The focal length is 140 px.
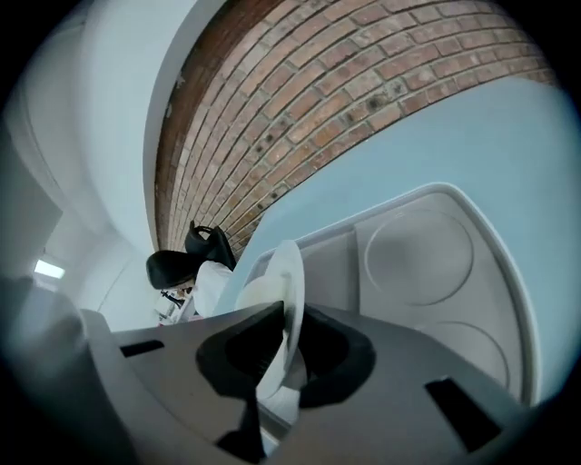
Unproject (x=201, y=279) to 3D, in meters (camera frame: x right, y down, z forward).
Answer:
(-0.384, 0.195, 0.515)

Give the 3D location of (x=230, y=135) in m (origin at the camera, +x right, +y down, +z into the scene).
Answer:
(-0.240, -0.386, 0.446)

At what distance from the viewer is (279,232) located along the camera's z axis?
14.92 inches

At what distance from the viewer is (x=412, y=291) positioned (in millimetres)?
78

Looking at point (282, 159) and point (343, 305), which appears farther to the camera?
point (282, 159)

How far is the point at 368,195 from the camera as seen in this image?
0.214m

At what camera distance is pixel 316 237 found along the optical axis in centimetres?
20.2

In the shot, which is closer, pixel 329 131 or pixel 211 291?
pixel 329 131

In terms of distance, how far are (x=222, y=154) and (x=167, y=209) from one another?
843 mm

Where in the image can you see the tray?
[427,263]

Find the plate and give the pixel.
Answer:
(283, 272)

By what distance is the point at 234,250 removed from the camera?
1.067 meters

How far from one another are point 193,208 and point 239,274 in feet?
2.374

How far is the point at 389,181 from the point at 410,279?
181 millimetres

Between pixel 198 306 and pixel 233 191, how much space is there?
582 mm

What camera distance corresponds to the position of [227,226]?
863 millimetres

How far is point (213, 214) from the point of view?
81.3 centimetres

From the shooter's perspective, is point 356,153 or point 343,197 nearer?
point 343,197

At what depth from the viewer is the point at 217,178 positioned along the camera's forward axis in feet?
1.990
